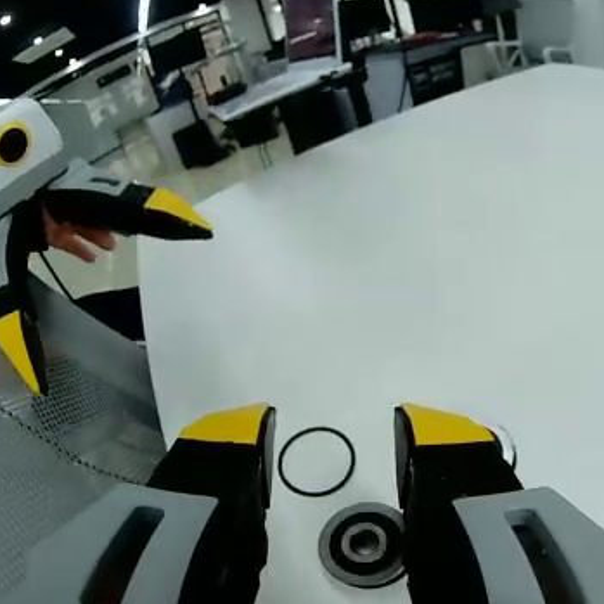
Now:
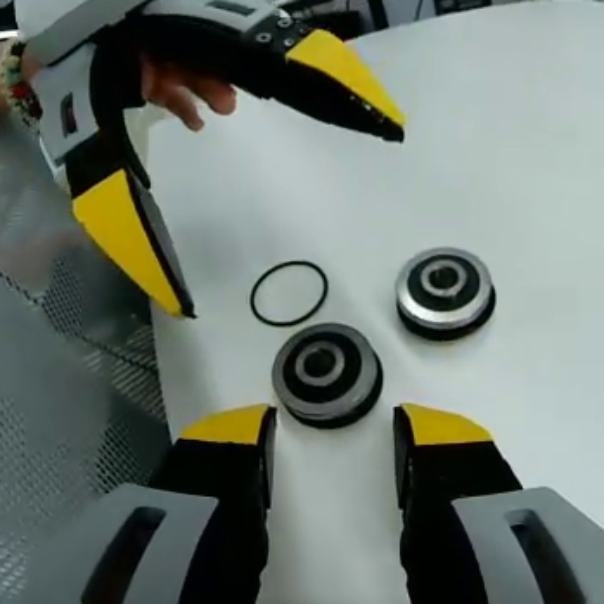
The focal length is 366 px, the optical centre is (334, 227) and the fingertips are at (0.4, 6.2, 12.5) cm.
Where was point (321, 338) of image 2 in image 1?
[363, 519]
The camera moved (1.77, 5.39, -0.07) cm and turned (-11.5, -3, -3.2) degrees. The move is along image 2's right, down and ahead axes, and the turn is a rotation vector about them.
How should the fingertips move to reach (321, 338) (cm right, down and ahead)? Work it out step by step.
Match in image 1: (363, 519)
Lens distortion: too large to triangulate
Depth by eye ≈ 14.3 cm
Right of the camera ≈ -0.6 cm
Down from the camera ≈ 4.5 cm
Offset = (right, down, depth) − fingertips = (-0.6, 4.5, 14.3) − (0.4, 6.2, 12.5) = (-1.0, -1.7, 1.8) cm
If I closed now, would that point be between the fingertips? no
